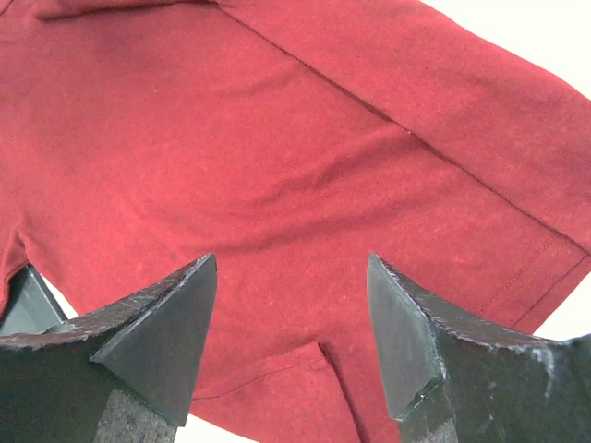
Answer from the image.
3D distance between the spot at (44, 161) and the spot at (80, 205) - 7 centimeters
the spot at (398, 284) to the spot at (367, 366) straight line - 17 centimeters
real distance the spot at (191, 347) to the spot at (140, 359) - 4 centimeters
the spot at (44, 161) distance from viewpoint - 37 centimeters
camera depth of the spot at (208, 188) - 30 centimeters
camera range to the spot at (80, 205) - 35 centimeters
